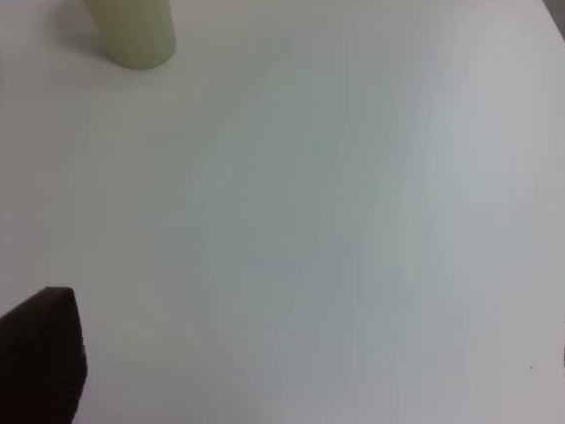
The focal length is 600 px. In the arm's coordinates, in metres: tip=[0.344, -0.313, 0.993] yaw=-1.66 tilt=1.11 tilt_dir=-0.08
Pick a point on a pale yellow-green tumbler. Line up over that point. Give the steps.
Pale yellow-green tumbler: pixel (119, 5)
Where the gripper would land: below the picture
Error right in the picture ~ -0.135 m
Error up in the picture ~ 0.332 m
Picture right, in the arm's axes = (cos(yaw), sin(yaw)) = (cos(-1.66), sin(-1.66)) = (-0.089, -0.996)
Picture up, in the arm's axes = (-sin(yaw), cos(yaw)) = (0.996, -0.089)
Move = error right * picture right + error up * picture up = -0.135 * (-0.089, -0.996) + 0.332 * (0.996, -0.089) = (0.343, 0.105) m
Goal = tip + move = (0.344, -0.313) + (0.343, 0.105) = (0.687, -0.208) m
Length of the move = sqrt(0.343**2 + 0.105**2) = 0.359 m
Lined up before the move (within 0.02 m)? 0.359 >= 0.02, so no
